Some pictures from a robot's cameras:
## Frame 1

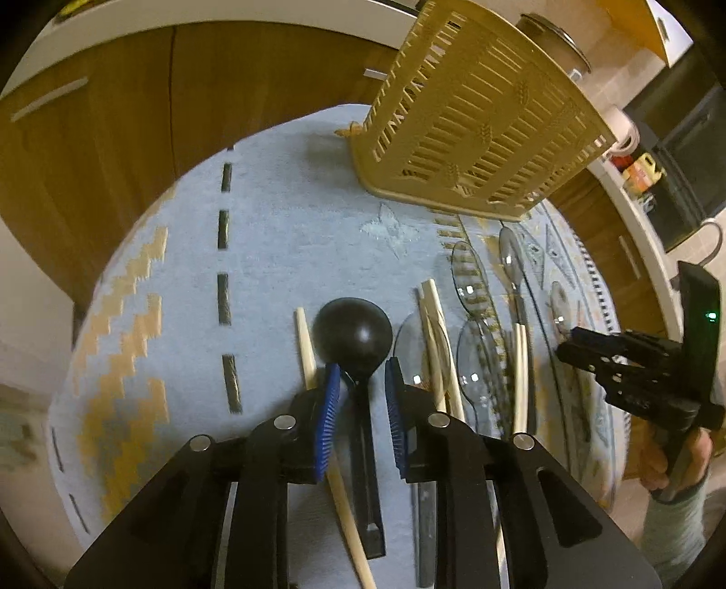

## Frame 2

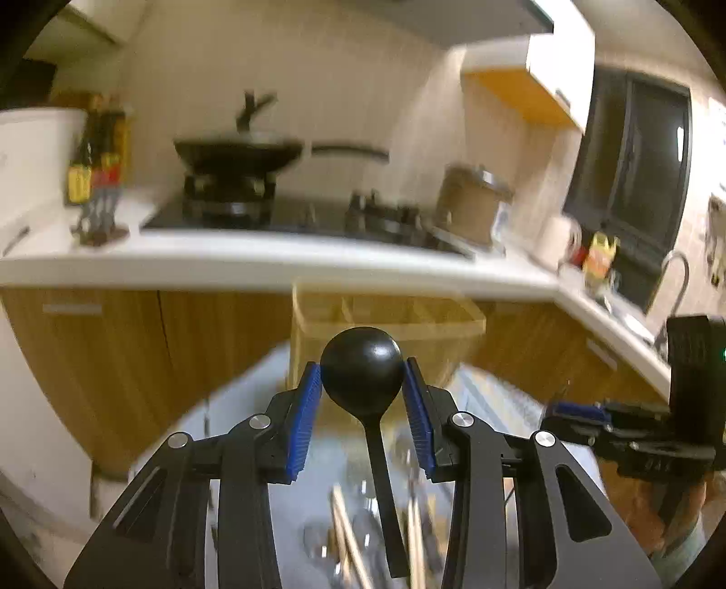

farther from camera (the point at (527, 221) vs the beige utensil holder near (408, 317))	the point at (527, 221)
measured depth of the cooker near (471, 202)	80.3 centimeters
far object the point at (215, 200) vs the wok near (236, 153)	the point at (215, 200)
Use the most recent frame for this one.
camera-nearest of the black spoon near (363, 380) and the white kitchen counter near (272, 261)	the black spoon
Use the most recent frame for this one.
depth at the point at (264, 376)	32.5 centimeters
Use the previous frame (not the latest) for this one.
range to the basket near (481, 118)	12.6 centimeters
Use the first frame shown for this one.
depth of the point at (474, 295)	18.4 centimeters
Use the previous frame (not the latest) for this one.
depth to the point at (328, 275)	14.9 centimeters
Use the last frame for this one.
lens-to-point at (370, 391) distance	11.5 centimeters
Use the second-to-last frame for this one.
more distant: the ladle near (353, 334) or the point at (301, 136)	the point at (301, 136)
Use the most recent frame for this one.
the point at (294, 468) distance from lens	6.8 centimeters
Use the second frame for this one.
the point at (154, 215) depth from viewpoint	38.8 centimeters
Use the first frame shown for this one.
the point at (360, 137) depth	18.6 centimeters
